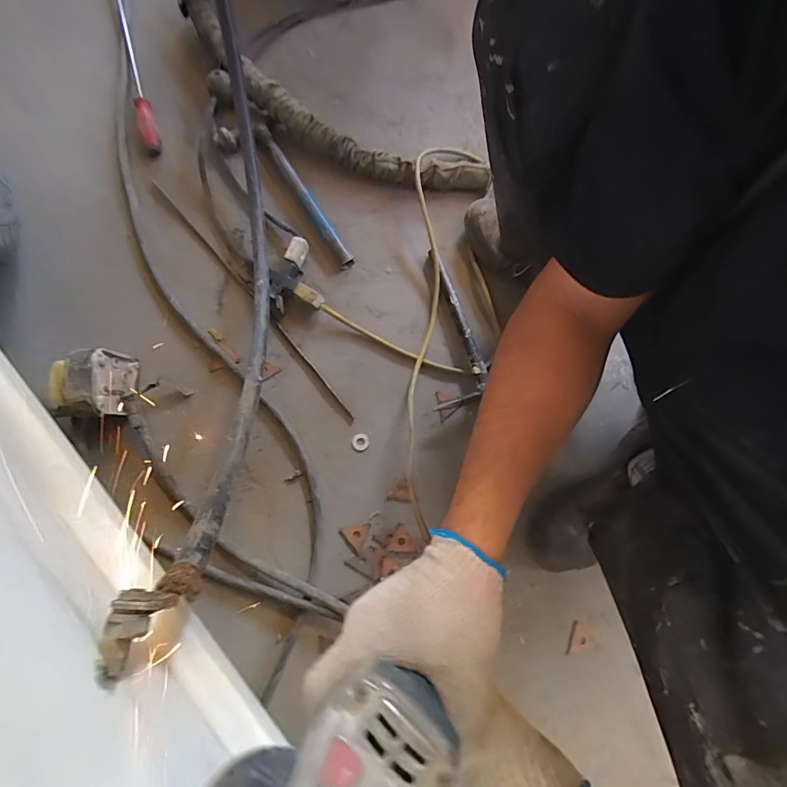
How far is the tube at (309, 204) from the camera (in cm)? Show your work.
Endpoints: (254, 123), (350, 266)
True span ≈ 28.0 cm
Span in the image = √((350 − 254)² + (266 − 123)²) = 172 px
Focal length ≈ 420 px
Depth = focal length × true span ÷ span in the image = 420 × 28.0 ÷ 172 = 68.4 cm
